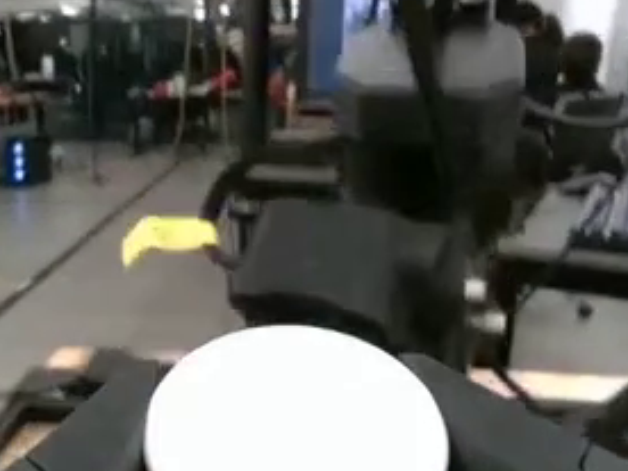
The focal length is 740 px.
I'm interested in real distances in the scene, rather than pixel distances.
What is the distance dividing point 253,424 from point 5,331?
3.428 m

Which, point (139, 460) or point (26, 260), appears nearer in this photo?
point (139, 460)

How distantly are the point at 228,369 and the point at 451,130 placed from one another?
167 mm

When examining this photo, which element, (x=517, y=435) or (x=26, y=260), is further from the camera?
(x=26, y=260)

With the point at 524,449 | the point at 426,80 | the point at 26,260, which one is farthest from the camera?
the point at 26,260

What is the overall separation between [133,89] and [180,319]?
332.5cm

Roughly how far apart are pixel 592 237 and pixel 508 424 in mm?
1076

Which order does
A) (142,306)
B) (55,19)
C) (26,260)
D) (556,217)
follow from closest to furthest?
(556,217)
(142,306)
(26,260)
(55,19)

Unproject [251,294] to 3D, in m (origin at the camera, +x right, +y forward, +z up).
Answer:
(-0.018, 0.209, -0.017)

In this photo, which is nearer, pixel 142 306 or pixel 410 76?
pixel 410 76

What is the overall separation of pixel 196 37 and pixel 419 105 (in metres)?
6.207

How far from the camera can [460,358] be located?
25.0 cm

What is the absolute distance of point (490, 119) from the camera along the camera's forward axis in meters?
0.245

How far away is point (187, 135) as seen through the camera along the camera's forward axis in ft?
21.068

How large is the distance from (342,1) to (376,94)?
102.4 cm

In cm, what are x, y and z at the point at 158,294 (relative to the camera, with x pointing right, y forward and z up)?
(-82.3, 377.6, -31.0)

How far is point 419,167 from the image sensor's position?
0.829 feet

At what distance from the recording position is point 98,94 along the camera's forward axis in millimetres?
6092

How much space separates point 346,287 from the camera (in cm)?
20.2

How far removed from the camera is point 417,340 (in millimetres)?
212

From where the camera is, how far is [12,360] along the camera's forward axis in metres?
2.893

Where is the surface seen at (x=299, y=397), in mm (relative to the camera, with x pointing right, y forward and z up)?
(-2, 91, -20)

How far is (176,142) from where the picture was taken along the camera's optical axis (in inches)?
251.30
